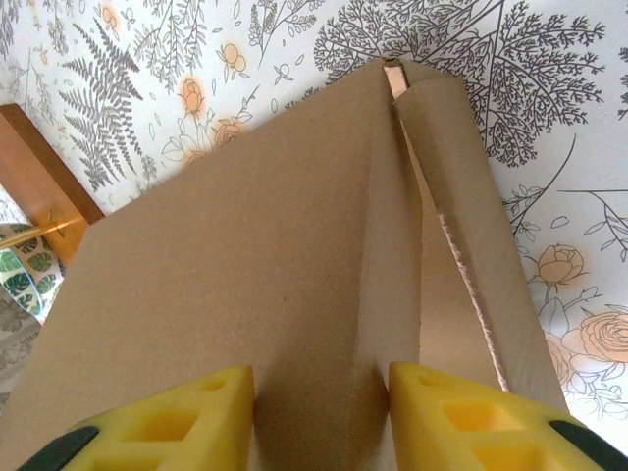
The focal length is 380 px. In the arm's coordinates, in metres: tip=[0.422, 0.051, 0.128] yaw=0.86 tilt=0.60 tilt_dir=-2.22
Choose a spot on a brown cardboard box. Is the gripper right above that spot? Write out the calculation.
Brown cardboard box: pixel (280, 257)
Going straight down, the gripper lands at: (321, 381)
Offset right in the picture ≈ -0.031 m
Offset up in the picture ≈ 0.014 m
Picture right, in the arm's axes = (cos(yaw), sin(yaw)) = (cos(0.86), sin(0.86)) = (0.652, 0.758)
Picture up, in the arm's axes = (-sin(yaw), cos(yaw)) = (-0.758, 0.652)
Move = offset right × picture right + offset up × picture up = -0.031 × (0.652, 0.758) + 0.014 × (-0.758, 0.652) = (-0.031, -0.014) m
Goal = tip + move = (0.422, 0.051) + (-0.031, -0.014) = (0.391, 0.037) m
Distance to move = √((-0.031)² + (-0.014)²) = 0.034 m
Lined up (within 0.02 m)? 0.034 ≥ 0.02, so no
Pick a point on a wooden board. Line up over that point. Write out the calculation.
Wooden board: pixel (37, 181)
Going straight down, the gripper lands at: (321, 381)
Offset right in the picture ≈ -0.397 m
Offset up in the picture ≈ -0.046 m, ignoring height (the point only appears above the landing spot because of the viewpoint)
Picture right, in the arm's axes = (cos(yaw), sin(yaw)) = (cos(0.86), sin(0.86)) = (0.652, 0.758)
Picture up, in the arm's axes = (-sin(yaw), cos(yaw)) = (-0.758, 0.652)
Move = offset right × picture right + offset up × picture up = -0.397 × (0.652, 0.758) + (-0.046) × (-0.758, 0.652) = (-0.224, -0.331) m
Goal = tip + move = (0.422, 0.051) + (-0.224, -0.331) = (0.198, -0.280) m
Distance to move = √((-0.224)² + (-0.331)²) = 0.400 m
Lined up before the move (within 0.02 m)? 0.400 ≥ 0.02, so no
